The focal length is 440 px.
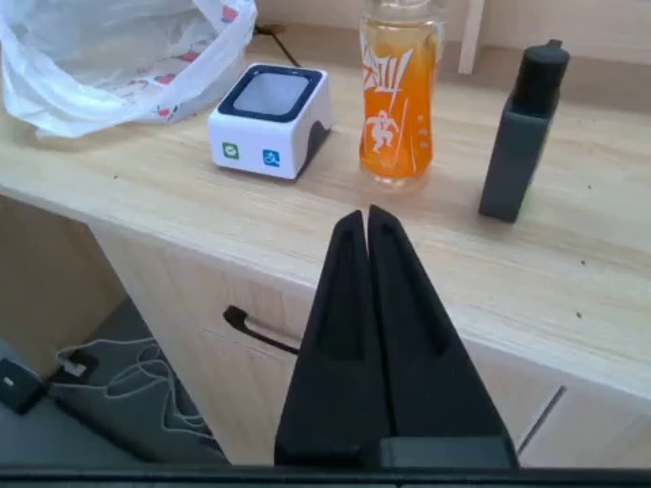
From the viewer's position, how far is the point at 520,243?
37.4 centimetres

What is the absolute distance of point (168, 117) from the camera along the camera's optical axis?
21.47 inches

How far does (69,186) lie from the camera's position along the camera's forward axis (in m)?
0.48

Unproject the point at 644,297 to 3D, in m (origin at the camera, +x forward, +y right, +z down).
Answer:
(0.331, 0.244, 0.041)

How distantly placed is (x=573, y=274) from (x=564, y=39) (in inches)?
15.87

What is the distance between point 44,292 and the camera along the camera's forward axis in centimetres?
129.6

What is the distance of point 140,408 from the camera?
135.3 cm

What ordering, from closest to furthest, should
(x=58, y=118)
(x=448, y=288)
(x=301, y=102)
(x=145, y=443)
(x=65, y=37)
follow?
(x=448, y=288)
(x=301, y=102)
(x=58, y=118)
(x=65, y=37)
(x=145, y=443)

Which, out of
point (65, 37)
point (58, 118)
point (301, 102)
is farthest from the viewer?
point (65, 37)

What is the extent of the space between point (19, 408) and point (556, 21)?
5.590 ft

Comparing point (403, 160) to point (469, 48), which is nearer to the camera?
point (403, 160)

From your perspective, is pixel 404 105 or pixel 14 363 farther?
pixel 14 363

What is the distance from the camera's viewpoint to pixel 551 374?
30.6 cm

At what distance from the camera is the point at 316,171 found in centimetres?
45.8

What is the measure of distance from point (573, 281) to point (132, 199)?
0.42 m

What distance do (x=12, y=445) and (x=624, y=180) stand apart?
1679 millimetres

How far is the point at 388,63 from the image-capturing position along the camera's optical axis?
33.4 centimetres

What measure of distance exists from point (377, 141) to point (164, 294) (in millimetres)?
296

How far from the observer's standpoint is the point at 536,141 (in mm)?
317

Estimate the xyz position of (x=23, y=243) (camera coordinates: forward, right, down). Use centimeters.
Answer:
(119.9, -81.1, -0.2)

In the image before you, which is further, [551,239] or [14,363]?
[14,363]

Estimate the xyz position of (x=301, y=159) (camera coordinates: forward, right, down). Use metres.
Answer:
(0.440, -0.024, -0.084)

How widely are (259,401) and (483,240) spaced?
46.1 centimetres
